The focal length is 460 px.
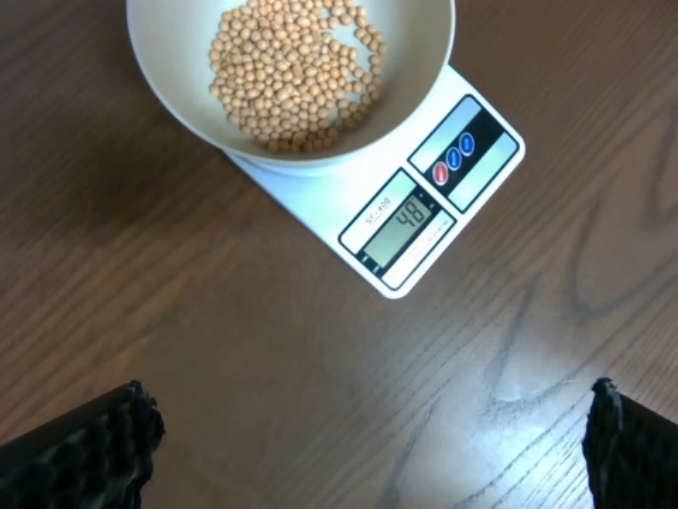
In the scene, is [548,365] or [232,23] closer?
[232,23]

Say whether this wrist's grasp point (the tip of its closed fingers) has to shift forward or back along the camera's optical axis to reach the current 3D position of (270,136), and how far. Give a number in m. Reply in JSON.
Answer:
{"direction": "forward", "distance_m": 0.194}

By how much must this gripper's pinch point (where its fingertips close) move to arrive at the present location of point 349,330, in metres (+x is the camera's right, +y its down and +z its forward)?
(0.001, 0.020, 0.231)

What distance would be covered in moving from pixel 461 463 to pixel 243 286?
199mm

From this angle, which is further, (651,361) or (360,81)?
(651,361)

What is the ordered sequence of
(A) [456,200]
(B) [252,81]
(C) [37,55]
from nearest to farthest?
(B) [252,81] → (A) [456,200] → (C) [37,55]

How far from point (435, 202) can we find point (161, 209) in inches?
7.53

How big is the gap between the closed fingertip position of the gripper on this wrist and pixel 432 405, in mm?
246

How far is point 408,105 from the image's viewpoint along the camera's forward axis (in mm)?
247

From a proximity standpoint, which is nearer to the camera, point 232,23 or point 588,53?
point 232,23

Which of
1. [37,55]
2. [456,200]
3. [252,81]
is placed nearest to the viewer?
[252,81]

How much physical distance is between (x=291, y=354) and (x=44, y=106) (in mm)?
245

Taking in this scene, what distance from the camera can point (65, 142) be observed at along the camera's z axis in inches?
13.14

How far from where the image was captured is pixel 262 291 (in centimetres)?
32.7

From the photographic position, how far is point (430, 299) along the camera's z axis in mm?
328

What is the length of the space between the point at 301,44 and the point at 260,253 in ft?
0.462

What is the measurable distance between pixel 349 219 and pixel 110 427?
236 millimetres

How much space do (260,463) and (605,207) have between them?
0.314 meters

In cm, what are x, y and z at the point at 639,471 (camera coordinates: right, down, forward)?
(5.4, 3.9, 7.7)

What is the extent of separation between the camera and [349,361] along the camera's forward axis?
32.4 cm

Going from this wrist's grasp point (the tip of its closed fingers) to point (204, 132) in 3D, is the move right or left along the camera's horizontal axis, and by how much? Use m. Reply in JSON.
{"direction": "left", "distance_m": 0.076}

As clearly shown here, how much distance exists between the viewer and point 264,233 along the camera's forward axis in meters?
0.330

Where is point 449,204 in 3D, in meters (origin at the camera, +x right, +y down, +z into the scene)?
(0.078, -0.035, 0.317)

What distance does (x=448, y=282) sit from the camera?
0.329 meters

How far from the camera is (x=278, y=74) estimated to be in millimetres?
288

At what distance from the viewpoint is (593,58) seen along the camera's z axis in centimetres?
34.4

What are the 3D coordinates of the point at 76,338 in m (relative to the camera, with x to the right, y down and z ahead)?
(-0.176, 0.057, 0.323)
